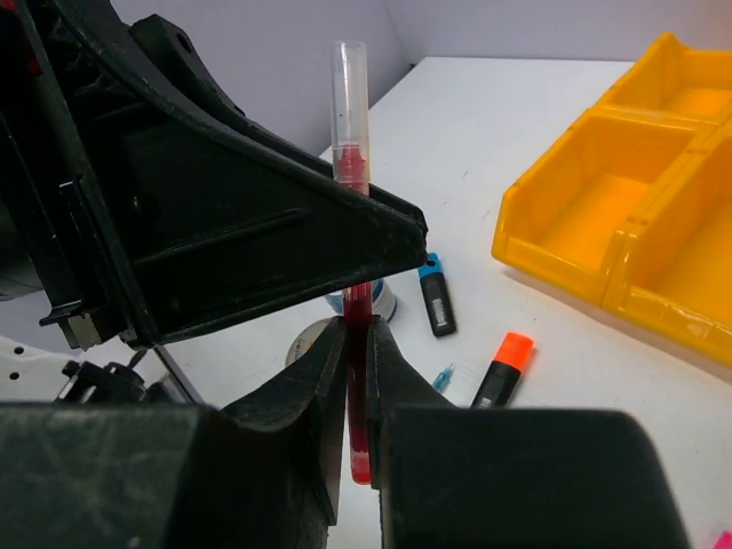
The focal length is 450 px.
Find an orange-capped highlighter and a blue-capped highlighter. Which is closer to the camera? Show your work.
Orange-capped highlighter: at (501, 378), depth ≈ 38.4 cm
Blue-capped highlighter: at (432, 283), depth ≈ 48.2 cm
Depths: 38.4 < 48.2
Answer: orange-capped highlighter
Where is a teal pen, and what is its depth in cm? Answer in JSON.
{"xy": [443, 378], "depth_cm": 41.9}
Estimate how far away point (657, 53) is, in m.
0.483
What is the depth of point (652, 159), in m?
0.438
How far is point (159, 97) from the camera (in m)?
0.113
